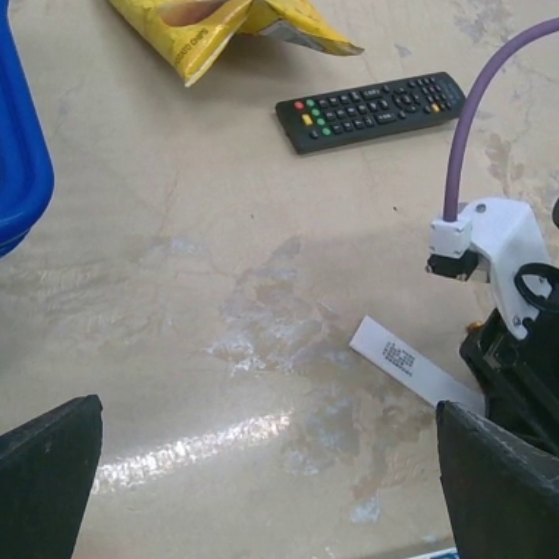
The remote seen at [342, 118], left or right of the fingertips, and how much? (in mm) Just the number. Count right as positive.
+47
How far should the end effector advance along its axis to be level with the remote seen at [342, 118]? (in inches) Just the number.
13.9
